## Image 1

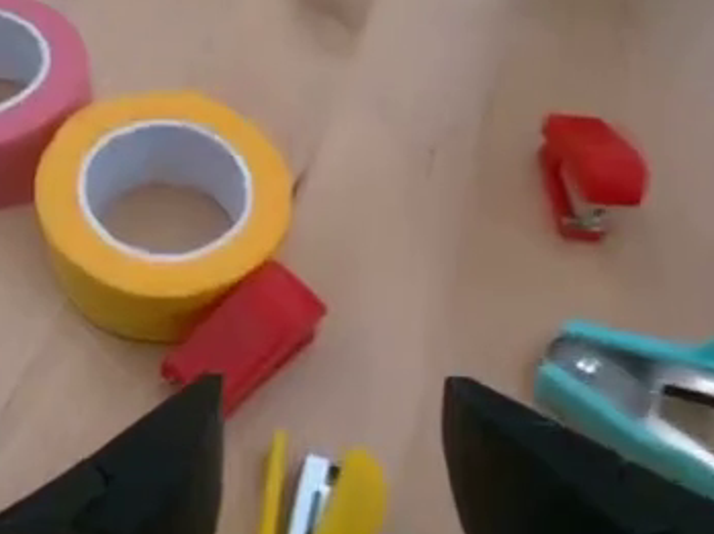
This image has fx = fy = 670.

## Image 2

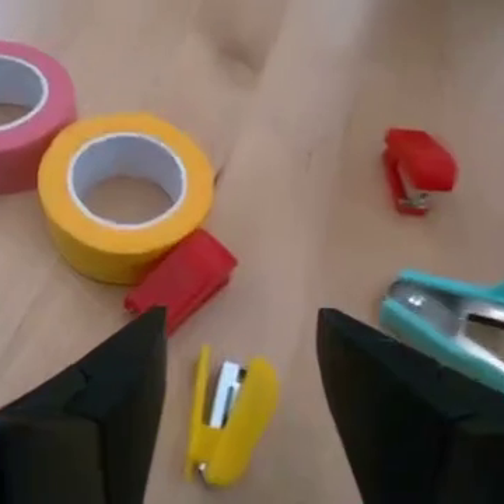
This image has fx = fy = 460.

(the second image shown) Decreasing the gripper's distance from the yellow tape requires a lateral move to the left.
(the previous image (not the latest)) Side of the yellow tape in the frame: left.
